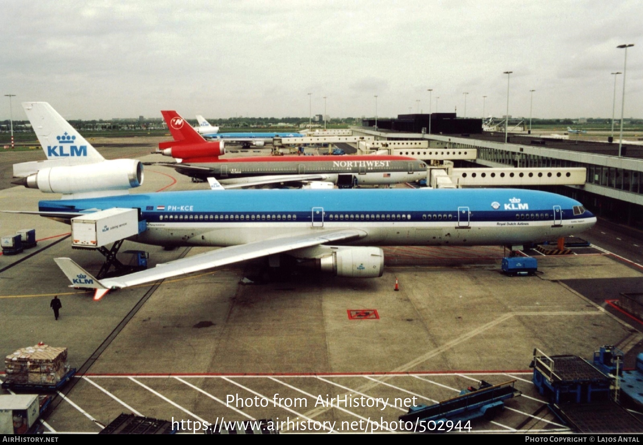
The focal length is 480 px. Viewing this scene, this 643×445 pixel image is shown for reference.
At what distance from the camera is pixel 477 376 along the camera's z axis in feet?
60.9

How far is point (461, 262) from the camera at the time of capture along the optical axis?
3481 cm

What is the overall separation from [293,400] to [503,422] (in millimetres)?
6999

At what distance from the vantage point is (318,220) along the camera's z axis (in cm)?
3138

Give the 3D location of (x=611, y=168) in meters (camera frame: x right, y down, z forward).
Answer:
(26.61, -4.97, 44.28)

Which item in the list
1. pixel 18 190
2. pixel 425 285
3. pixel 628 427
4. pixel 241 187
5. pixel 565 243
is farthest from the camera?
pixel 18 190

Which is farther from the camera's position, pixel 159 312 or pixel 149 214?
pixel 149 214

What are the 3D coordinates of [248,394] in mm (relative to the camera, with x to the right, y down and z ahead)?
(-2621, 6172, 17312)

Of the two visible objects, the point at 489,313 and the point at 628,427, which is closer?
the point at 628,427

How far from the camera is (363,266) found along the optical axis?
90.5 ft

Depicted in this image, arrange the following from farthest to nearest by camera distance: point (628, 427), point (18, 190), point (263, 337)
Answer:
point (18, 190), point (263, 337), point (628, 427)

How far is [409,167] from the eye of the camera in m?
61.1

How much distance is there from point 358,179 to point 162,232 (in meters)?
33.5

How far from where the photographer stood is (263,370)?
19125mm

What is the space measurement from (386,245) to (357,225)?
2.64m

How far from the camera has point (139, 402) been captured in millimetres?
16797

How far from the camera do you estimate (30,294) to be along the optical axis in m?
28.0

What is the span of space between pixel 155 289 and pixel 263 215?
8.04 m

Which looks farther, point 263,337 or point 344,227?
point 344,227

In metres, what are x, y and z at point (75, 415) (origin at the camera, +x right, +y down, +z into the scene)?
(-8.21, 6.46, 16.08)

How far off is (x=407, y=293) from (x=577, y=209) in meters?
14.3

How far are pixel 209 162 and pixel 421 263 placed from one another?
35246mm

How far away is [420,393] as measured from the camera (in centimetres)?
1728
